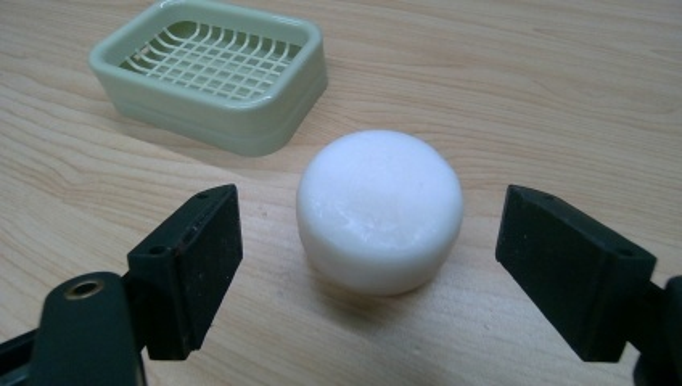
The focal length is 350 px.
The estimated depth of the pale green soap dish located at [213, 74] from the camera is 0.21 m.
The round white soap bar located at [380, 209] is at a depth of 0.13 m.
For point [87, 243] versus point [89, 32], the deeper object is point [89, 32].
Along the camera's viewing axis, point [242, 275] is 0.15 m out.
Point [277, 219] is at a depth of 0.17 m.
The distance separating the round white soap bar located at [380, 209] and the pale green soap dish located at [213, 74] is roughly 0.14 m.
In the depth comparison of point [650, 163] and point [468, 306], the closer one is point [468, 306].
